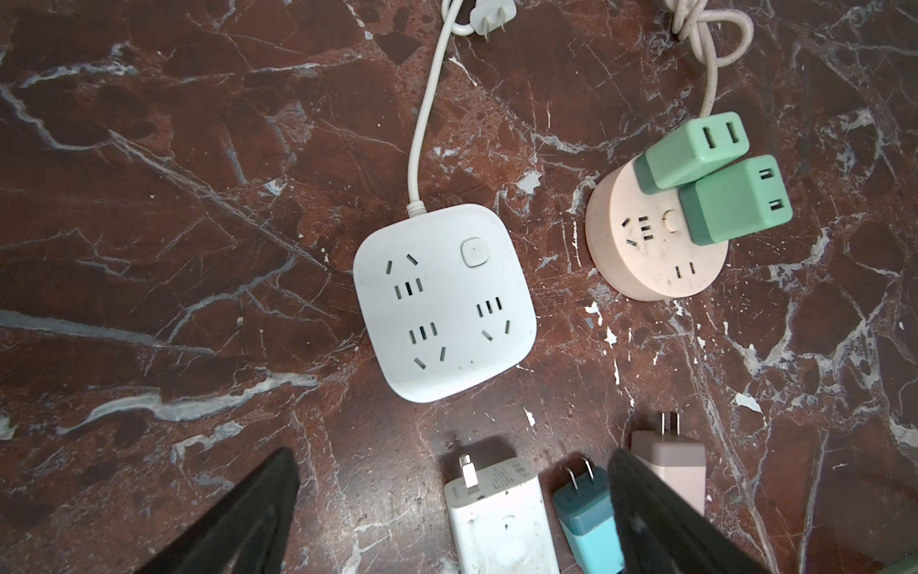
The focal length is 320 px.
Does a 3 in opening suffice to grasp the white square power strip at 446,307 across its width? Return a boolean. False
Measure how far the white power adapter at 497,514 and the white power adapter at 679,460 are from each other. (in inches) About 5 in.
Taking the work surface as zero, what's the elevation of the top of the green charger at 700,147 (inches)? About 3 in.
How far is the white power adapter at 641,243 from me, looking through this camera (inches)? About 9 in.
